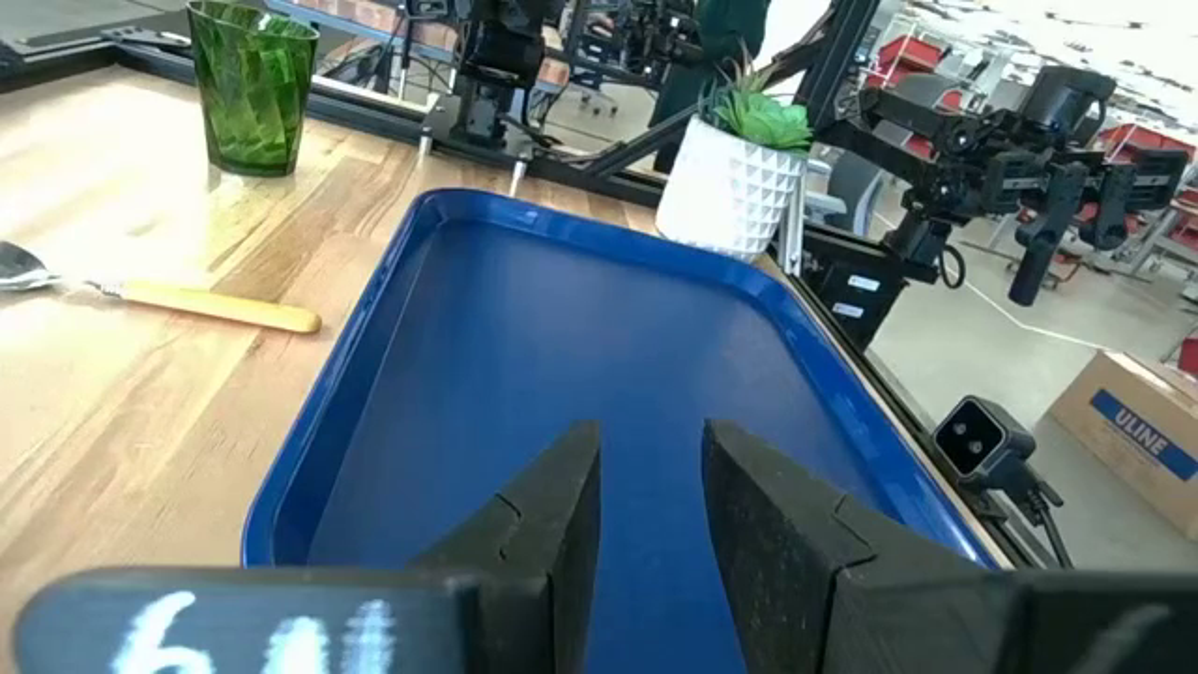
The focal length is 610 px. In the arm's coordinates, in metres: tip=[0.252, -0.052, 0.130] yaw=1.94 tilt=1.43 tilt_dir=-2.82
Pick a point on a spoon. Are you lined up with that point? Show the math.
Spoon: pixel (27, 274)
Going straight down, the gripper lands: below the picture
Error right in the picture ≈ -0.278 m
Error up in the picture ≈ 0.199 m
Picture right, in the arm's axes = (cos(yaw), sin(yaw)) = (cos(1.94), sin(1.94)) = (-0.361, 0.933)
Picture up, in the arm's axes = (-sin(yaw), cos(yaw)) = (-0.933, -0.361)
Move = error right · picture right + error up · picture up = -0.278 · (-0.361, 0.933) + 0.199 · (-0.933, -0.361) = (-0.085, -0.331) m
Target = tip + move = (0.252, -0.052) + (-0.085, -0.331) = (0.167, -0.383) m
Distance to move = √((-0.085)² + (-0.331)²) = 0.342 m
Lined up (within 0.02 m)? 0.342 ≥ 0.02, so no
